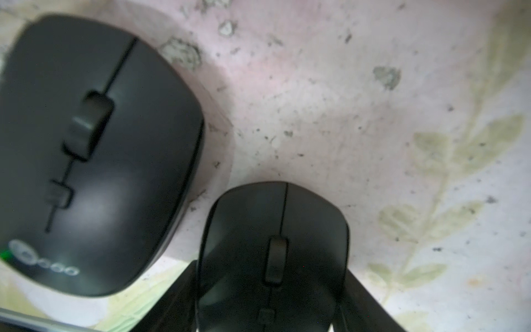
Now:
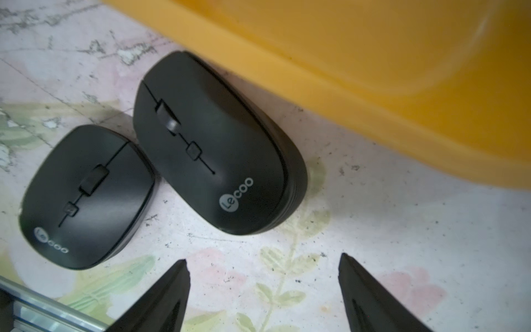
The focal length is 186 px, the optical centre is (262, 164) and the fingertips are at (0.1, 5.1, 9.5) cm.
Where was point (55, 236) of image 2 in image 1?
[48, 251]
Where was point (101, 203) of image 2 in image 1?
[116, 173]
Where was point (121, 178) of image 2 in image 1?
[141, 115]
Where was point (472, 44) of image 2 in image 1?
out of view
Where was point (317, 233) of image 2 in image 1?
[488, 163]
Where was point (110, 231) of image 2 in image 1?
[142, 222]
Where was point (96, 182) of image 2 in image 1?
[93, 130]
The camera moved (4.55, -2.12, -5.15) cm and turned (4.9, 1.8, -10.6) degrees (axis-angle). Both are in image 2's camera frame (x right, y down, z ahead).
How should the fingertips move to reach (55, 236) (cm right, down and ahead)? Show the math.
Match in image 1: (48, 251)
Lens distortion: small
With the camera's turn undone = (48, 251) rotated by (-4.9, -1.8, 10.6) degrees = (11, 230)
Shift in x = 11 - 55 = -44 px
Pixels from centre = 11 - 262 = -251 px
Depth = (focal length * move right - pixels from centre * move ahead) / shift = (186 * 4.55 - (-251) * (-5.15)) / (-44) = (846.3 - 1292.65) / (-44) = -446.35 / (-44) = 10.1 cm
Right of the camera ≈ -11.3 cm
Down from the camera ≈ 3.7 cm
Offset = (right, down, depth) - fingertips = (-11.3, 3.7, 10.1) - (0.1, 5.1, 9.5) = (-11.4, -1.4, 0.6) cm
Would the fingertips close on that exact spot? no
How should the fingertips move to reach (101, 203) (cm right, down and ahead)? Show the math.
Match in image 1: (116, 173)
Lens distortion: small
With the camera's turn undone = (116, 173) rotated by (-4.9, -1.8, 10.6) degrees = (105, 161)
Shift in y = 161 - 203 = -42 px
Pixels from centre = 161 - 164 = -3 px
Depth = (focal length * move down - pixels from centre * move ahead) / shift = (186 * (-2.12) - (-3) * (-5.15)) / (-42) = (-394.32 - 15.45) / (-42) = -409.77 / (-42) = 9.8 cm
Right of the camera ≈ -8.5 cm
Down from the camera ≈ 1.9 cm
Offset = (right, down, depth) - fingertips = (-8.5, 1.9, 9.8) - (0.1, 5.1, 9.5) = (-8.6, -3.2, 0.3) cm
Would the fingertips close on that exact spot? no
